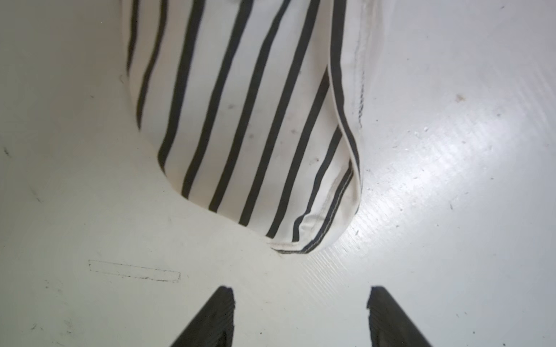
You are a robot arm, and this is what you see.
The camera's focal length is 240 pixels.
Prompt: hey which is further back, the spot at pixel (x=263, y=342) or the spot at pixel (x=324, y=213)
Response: The spot at pixel (x=263, y=342)

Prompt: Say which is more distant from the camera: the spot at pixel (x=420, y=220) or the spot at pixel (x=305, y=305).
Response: The spot at pixel (x=305, y=305)

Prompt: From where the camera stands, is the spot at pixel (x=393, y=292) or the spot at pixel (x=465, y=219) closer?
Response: The spot at pixel (x=465, y=219)

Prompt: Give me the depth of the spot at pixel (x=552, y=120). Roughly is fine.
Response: About 14 cm

